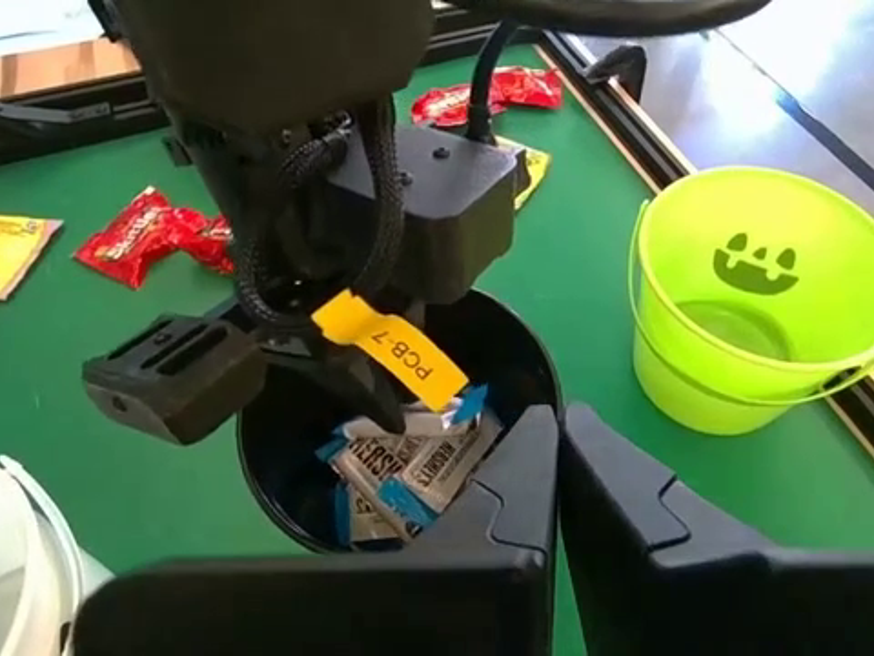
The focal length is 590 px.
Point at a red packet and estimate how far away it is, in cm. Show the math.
Position in the image: (121, 252)
Opposite edges: (103, 272), (169, 212)
Apparent size = √((169 - 103)² + (272 - 212)²) = 89 px
Actual size ≈ 6.7 cm
Distance = focal length × actual size / apparent size = 590 × 6.7 / 89 = 44.4 cm
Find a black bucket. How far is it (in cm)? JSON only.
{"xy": [477, 328], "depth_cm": 32.4}
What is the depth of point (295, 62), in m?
0.12
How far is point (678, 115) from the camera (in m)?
2.02
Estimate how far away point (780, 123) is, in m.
2.00
